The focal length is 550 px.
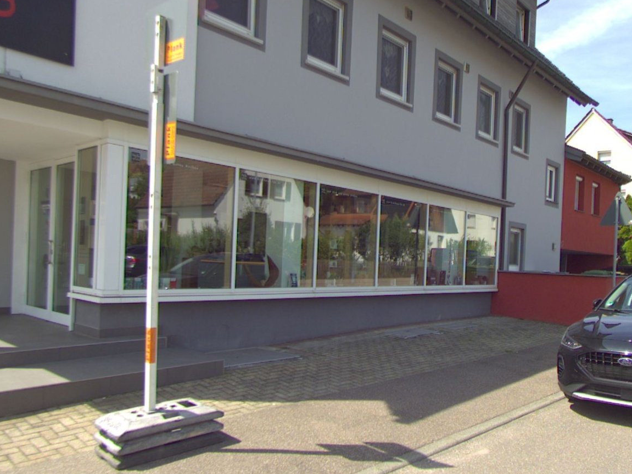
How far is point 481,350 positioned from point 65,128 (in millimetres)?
6567

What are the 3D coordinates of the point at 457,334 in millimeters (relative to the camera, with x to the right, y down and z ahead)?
(2583, 1720, 9742)

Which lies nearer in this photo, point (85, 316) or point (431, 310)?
point (85, 316)

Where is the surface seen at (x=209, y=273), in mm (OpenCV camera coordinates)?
(-1811, 614, 9481)

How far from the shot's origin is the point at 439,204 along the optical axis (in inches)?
454

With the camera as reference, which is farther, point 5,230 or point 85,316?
point 5,230

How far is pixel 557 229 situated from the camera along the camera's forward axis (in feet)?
54.6

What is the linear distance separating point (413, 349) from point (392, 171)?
3.17 metres

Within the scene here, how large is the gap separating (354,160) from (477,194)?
13.1 ft

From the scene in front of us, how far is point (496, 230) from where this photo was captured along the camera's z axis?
44.4 ft

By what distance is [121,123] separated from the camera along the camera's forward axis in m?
6.66

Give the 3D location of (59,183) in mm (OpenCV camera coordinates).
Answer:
(-4091, -813, 9071)

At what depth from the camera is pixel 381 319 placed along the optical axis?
34.0 ft

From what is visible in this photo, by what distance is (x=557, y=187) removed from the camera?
16842mm

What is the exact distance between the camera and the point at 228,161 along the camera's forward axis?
25.3 feet

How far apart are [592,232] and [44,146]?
17.7 m

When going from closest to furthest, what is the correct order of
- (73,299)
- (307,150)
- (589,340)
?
(589,340) < (73,299) < (307,150)

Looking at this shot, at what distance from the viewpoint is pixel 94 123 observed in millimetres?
6516

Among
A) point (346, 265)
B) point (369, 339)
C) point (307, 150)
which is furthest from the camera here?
point (346, 265)

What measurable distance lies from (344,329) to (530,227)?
26.7 feet

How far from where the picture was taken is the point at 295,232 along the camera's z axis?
28.8 feet

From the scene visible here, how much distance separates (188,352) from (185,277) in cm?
412

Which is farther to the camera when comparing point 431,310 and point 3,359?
point 431,310
